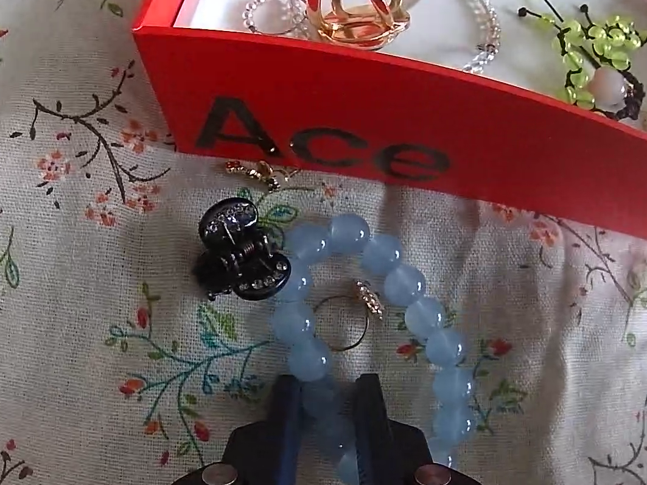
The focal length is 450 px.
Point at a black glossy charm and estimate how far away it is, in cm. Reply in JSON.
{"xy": [241, 264], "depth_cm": 10.7}
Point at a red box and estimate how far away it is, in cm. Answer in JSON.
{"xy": [408, 121], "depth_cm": 9.9}
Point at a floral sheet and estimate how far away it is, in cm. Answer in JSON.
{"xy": [35, 349], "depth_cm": 10.3}
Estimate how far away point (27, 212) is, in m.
0.11
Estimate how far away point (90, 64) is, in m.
0.12
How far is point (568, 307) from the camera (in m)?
0.13
